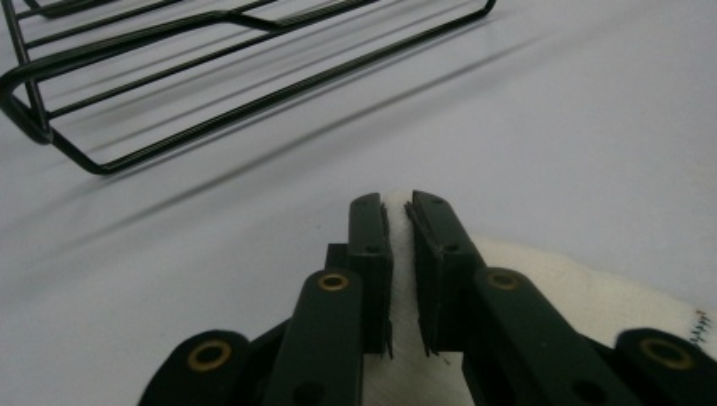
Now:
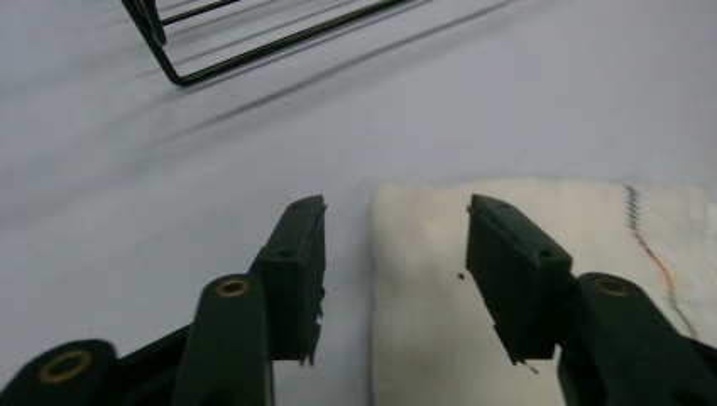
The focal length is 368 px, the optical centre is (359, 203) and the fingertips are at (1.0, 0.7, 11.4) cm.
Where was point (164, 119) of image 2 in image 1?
[78, 217]
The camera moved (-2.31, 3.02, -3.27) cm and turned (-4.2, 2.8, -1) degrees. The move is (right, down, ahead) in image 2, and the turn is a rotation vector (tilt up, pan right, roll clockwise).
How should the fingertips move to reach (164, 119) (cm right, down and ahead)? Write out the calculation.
Same point in image 1: (78, 217)
Lens distortion: small
Without the rotation = (78, 217) rotated by (4.2, -2.8, 1) degrees = (48, 185)
Parallax in x = 48 - 164 = -116 px
Pixels from centre = 48 - 359 = -311 px
Depth = (focal length * move right - pixels from centre * move ahead) / parallax = (368 * (-2.31) - (-311) * (-3.27)) / (-116) = (-850.08 - 1016.97) / (-116) = -1867.05 / (-116) = 16.1 cm
Right of the camera = (x - centre x) * depth / focal length = (164 - 359) * 16.1 / 368 = -8.5 cm
Down from the camera = (y - centre y) * depth / focal length = (119 - 203) * 16.1 / 368 = -3.7 cm
From the fingertips = (right, down, depth) - fingertips = (-8.5, -3.7, 16.1) - (1.0, 0.7, 11.4) = (-9.5, -4.4, 4.7) cm
Between the fingers? no
